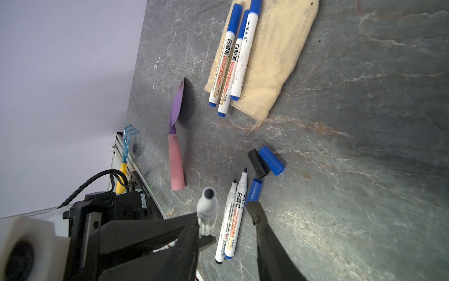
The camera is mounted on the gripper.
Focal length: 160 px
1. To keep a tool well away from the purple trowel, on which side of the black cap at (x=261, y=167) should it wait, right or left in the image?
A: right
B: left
A: right
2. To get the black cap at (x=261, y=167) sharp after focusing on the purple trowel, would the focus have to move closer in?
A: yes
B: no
A: yes
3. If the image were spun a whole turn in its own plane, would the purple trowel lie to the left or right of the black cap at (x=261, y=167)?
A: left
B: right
A: left
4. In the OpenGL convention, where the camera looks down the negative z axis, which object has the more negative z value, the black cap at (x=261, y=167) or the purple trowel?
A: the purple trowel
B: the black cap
A: the purple trowel
